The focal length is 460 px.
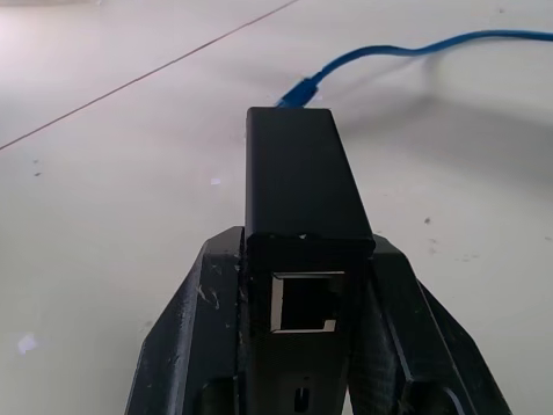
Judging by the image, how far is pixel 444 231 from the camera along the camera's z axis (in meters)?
0.17

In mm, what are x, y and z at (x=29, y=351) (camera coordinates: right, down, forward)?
(-70, 41, 126)

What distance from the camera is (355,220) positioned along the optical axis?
7.3 centimetres

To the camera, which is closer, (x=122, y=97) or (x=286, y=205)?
(x=286, y=205)

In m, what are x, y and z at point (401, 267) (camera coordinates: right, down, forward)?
(0.021, 0.010, 0.078)

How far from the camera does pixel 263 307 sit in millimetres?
75

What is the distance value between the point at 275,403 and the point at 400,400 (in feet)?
0.10

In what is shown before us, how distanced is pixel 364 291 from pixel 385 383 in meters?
0.01

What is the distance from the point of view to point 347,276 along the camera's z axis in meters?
0.07

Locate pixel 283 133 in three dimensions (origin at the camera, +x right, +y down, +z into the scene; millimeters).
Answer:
(1, -15, 91)

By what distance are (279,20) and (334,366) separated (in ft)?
1.01

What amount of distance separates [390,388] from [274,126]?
5.3cm

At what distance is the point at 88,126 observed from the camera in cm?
21.9

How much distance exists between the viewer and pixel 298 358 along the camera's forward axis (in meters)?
0.08

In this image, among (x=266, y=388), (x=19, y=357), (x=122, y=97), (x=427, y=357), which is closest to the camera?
(x=427, y=357)

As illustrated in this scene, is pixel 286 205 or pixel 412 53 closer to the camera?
pixel 286 205

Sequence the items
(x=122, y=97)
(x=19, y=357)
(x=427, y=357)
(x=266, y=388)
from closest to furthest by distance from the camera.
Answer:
1. (x=427, y=357)
2. (x=266, y=388)
3. (x=19, y=357)
4. (x=122, y=97)

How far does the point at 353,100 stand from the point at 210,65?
3.63 inches

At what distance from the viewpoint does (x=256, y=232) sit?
69 mm

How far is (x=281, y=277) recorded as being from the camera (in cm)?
7.2

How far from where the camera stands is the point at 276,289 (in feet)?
0.24
